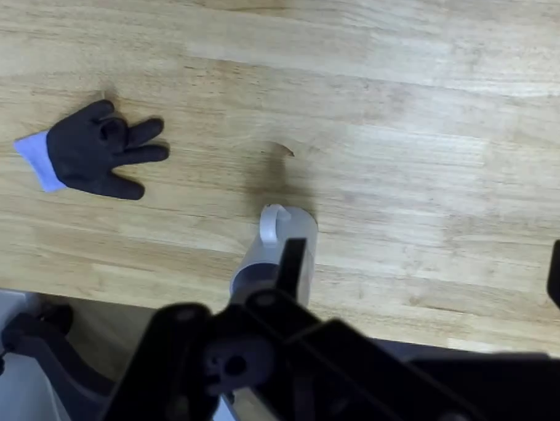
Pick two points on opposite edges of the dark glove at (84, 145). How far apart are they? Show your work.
Physical size ≈ 18.5 cm
Endpoints: (20, 139), (168, 154)
Size in the image = √((168 - 20)² + (154 - 139)²) = 149 px
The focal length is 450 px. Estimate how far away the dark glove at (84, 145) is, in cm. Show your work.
Depth = focal length · physical size / size in the image = 450 · 18.5 / 149 = 55.9 cm
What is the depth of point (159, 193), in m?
0.57
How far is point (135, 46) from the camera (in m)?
0.49
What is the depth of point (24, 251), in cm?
63.8
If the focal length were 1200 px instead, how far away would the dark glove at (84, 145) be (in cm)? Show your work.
Depth = focal length · physical size / size in the image = 1200 · 18.5 / 149 = 149.0 cm
